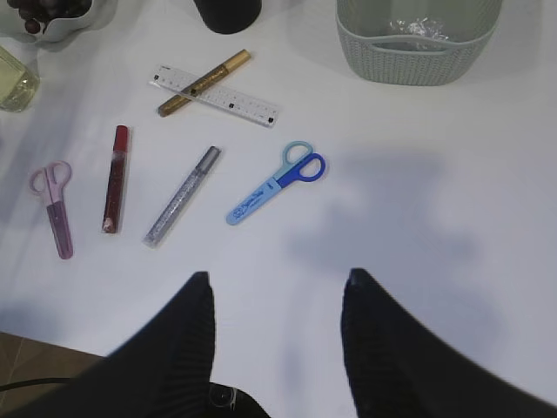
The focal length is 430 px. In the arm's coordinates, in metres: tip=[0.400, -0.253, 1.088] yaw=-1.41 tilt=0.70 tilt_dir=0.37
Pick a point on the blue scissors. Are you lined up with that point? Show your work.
Blue scissors: pixel (277, 182)
Where the gripper would land if lowered straight down: (324, 296)
Offset right in the picture ~ -0.047 m
Offset up in the picture ~ 0.119 m
Picture right, in the arm's axes = (cos(yaw), sin(yaw)) = (cos(-1.41), sin(-1.41)) = (0.160, -0.987)
Picture up, in the arm's axes = (-sin(yaw), cos(yaw)) = (0.987, 0.160)
Move = offset right * picture right + offset up * picture up = -0.047 * (0.160, -0.987) + 0.119 * (0.987, 0.160) = (0.110, 0.065) m
Goal = tip + move = (0.400, -0.253) + (0.110, 0.065) = (0.510, -0.188) m
Length of the move = sqrt(0.110**2 + 0.065**2) = 0.128 m
Lined up (within 0.02 m)? 0.128 >= 0.02, so no
